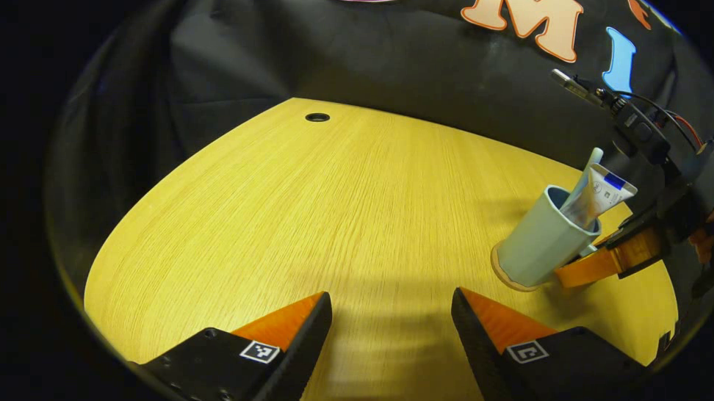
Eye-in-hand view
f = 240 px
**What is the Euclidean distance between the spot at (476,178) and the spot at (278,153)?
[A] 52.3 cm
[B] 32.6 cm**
B

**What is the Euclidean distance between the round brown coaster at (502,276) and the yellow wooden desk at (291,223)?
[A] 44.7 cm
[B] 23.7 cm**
B

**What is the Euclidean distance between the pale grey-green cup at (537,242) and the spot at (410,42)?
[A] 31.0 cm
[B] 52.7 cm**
B

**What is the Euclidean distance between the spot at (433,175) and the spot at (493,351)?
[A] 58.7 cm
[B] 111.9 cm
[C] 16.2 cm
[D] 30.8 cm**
D

